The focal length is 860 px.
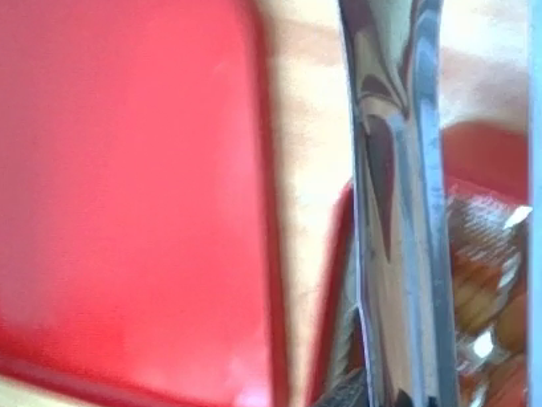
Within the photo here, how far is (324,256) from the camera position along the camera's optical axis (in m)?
0.32

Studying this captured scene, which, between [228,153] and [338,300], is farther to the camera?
[228,153]

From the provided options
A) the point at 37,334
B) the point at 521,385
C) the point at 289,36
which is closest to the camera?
the point at 521,385

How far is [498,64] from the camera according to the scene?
263mm

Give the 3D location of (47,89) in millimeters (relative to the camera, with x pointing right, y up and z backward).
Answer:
(-86, 44, -380)

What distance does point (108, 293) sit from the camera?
0.39 meters

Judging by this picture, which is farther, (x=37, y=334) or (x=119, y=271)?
(x=37, y=334)

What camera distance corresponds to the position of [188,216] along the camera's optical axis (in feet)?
1.16

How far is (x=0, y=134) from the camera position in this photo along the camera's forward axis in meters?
0.40

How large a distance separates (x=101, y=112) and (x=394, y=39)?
0.26 m

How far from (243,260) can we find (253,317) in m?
0.02

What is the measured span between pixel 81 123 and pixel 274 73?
98 millimetres

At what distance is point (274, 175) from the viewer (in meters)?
0.32

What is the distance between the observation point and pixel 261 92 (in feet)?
1.03

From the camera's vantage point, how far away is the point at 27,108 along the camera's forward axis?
1.281ft

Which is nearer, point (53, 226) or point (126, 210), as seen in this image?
point (126, 210)

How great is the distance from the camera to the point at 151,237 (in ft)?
1.21

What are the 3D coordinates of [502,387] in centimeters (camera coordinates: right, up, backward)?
(6.8, -5.5, -24.5)

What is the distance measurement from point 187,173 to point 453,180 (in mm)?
147

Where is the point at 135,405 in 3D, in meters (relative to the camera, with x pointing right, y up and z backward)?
(-0.058, -0.091, -0.402)

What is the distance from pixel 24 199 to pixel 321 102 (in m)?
0.16

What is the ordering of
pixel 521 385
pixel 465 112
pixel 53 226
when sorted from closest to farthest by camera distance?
pixel 521 385 → pixel 465 112 → pixel 53 226

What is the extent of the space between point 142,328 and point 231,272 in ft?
0.20
